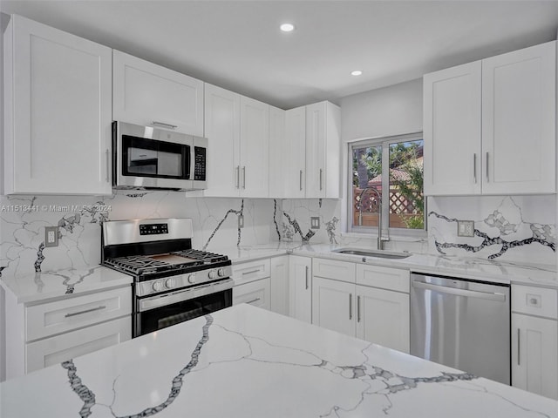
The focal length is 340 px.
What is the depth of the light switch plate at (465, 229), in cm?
263.9
